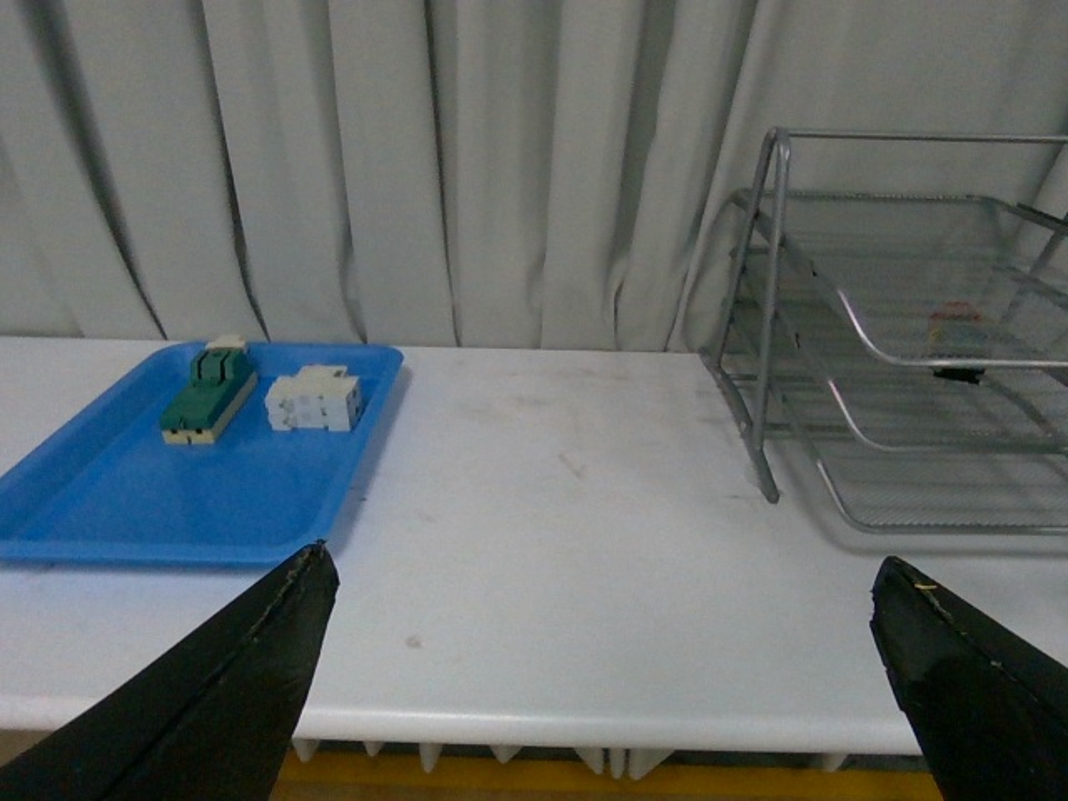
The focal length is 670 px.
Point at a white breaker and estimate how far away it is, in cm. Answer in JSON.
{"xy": [312, 401], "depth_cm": 60.1}
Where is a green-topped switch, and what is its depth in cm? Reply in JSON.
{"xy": [207, 392], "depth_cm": 61.5}
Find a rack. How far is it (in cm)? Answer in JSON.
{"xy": [786, 319], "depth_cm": 53.7}
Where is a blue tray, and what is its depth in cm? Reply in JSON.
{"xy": [100, 499], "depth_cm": 53.0}
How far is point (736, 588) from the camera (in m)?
0.459
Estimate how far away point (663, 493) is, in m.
0.550
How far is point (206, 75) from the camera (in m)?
0.601
